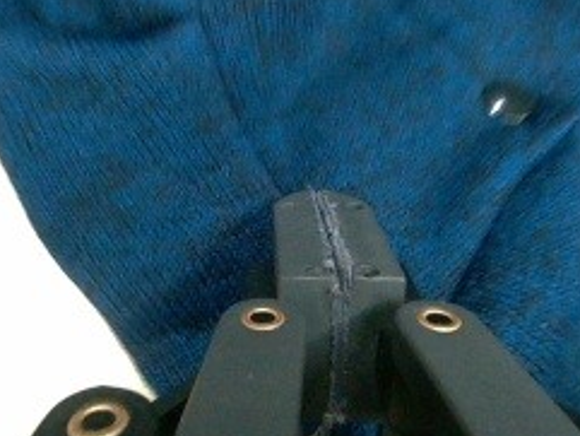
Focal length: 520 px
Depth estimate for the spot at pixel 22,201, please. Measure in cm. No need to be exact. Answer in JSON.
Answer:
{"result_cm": 11}
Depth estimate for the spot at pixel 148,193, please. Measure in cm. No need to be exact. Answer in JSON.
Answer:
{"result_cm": 10}
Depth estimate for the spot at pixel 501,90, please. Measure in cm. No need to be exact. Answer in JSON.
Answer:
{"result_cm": 13}
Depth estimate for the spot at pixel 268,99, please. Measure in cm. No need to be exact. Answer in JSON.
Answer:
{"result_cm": 12}
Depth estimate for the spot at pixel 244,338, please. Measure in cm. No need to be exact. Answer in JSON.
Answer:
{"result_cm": 7}
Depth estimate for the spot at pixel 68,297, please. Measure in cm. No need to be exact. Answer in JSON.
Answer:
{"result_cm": 11}
